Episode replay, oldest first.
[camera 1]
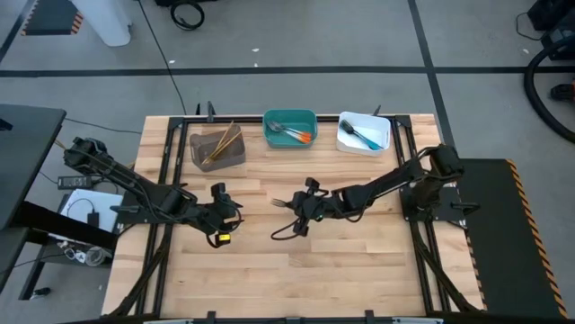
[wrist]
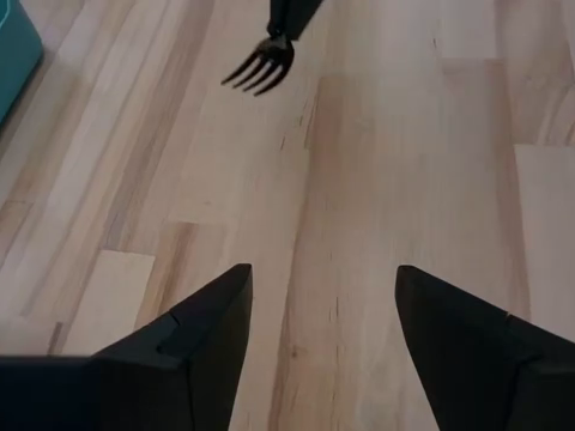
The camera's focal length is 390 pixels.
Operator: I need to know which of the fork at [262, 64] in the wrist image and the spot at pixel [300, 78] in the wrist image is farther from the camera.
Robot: spot at pixel [300, 78] in the wrist image
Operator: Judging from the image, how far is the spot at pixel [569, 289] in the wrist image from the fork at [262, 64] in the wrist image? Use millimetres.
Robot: 212
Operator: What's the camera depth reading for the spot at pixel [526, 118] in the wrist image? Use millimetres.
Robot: 267
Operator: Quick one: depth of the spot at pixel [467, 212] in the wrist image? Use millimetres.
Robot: 243
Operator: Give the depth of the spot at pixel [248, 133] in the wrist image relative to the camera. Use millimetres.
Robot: 295
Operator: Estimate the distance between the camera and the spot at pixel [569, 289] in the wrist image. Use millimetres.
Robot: 215
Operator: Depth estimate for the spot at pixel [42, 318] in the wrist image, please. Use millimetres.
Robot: 252
